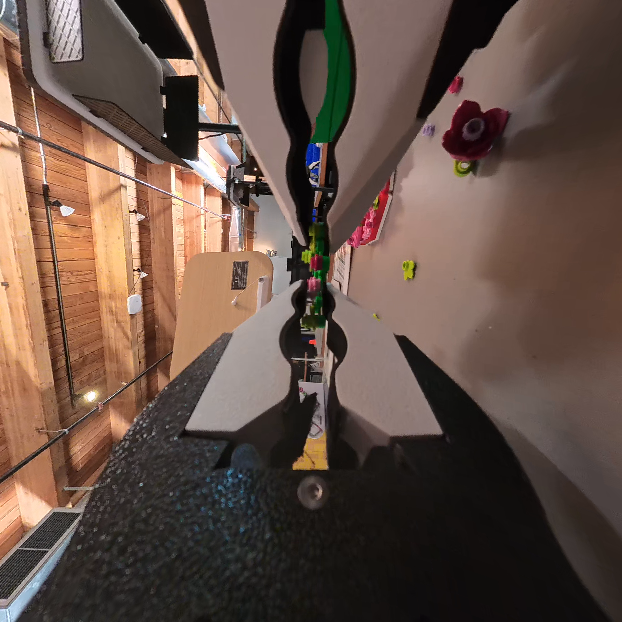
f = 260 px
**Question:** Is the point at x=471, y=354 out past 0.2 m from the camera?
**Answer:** no

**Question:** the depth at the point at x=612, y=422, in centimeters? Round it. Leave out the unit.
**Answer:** 6

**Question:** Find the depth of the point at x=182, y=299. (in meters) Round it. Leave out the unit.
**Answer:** 0.64

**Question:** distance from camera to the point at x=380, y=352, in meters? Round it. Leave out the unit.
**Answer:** 0.09

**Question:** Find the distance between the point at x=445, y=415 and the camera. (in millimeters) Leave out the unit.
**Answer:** 68

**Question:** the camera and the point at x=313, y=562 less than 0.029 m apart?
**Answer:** no

